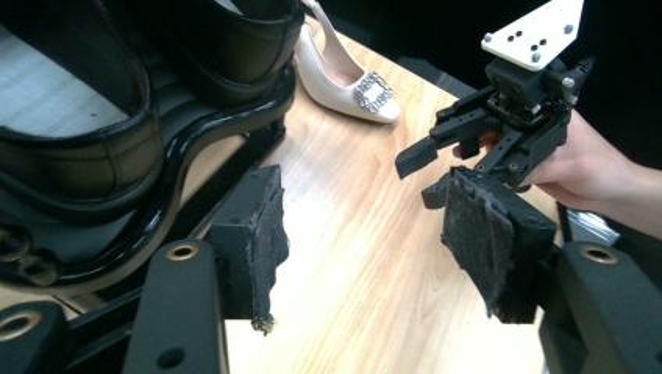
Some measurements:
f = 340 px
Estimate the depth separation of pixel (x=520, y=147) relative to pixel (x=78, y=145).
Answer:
93 mm
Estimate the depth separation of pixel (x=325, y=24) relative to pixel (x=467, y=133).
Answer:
133 mm
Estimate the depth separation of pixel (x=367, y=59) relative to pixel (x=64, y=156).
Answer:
387 mm
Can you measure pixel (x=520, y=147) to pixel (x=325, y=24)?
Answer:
291 mm
